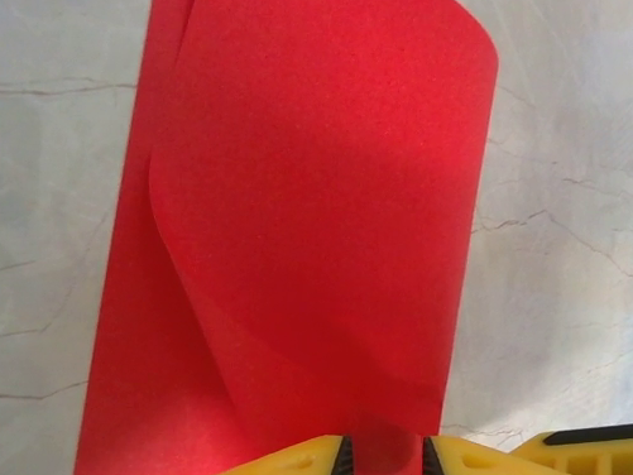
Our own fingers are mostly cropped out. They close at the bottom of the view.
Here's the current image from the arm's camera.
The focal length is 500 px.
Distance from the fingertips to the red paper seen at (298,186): 6 cm.
